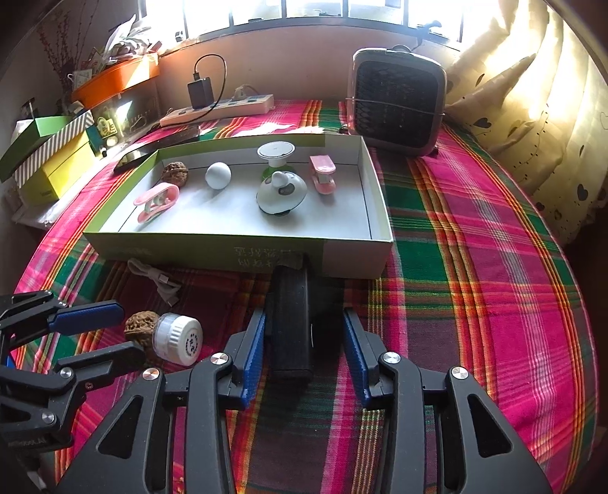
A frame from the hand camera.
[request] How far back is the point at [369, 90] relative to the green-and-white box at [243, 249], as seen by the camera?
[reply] 3.1 inches
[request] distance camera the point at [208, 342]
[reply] 4.8 inches
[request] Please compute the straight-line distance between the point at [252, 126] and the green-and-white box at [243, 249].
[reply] 11.6 inches
